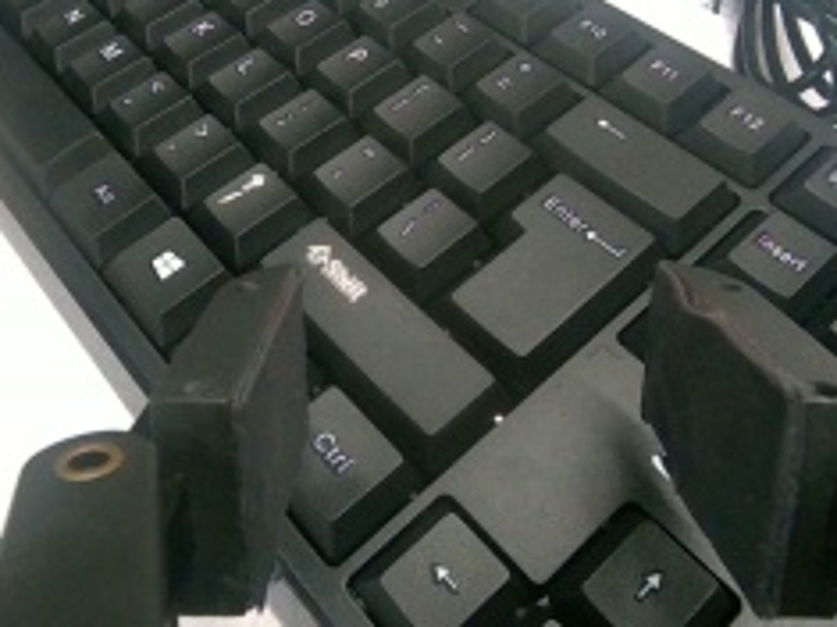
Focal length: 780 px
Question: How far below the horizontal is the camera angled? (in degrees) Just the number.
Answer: 57

